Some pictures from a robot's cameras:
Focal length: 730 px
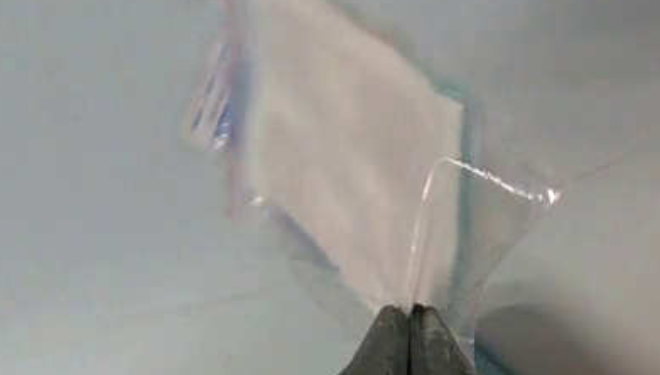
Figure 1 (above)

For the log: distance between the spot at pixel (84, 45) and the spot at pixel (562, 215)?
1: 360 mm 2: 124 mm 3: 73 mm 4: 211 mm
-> 4
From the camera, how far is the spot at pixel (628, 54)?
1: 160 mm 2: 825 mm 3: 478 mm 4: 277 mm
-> 4
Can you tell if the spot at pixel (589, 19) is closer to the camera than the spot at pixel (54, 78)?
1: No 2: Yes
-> 2
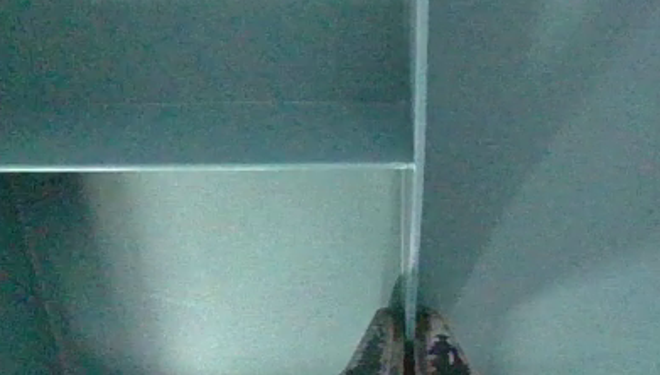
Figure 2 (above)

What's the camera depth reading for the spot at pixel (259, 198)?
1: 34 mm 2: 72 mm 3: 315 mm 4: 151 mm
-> 4
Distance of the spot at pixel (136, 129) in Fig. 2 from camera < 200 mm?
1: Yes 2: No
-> 1
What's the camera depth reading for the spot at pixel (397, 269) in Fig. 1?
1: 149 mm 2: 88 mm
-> 1
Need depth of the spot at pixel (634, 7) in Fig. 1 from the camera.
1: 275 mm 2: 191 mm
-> 1
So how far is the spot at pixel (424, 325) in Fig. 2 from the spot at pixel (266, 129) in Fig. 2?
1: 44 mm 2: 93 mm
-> 1
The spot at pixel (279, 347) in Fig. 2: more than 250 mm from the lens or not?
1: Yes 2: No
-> 2
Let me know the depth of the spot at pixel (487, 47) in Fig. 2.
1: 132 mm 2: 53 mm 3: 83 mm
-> 1
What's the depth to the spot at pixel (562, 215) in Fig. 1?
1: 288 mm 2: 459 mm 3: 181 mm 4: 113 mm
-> 1
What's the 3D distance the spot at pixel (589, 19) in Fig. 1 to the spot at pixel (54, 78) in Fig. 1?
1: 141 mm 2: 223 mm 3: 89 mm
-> 2
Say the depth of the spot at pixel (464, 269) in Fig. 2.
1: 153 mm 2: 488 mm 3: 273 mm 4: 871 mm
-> 1
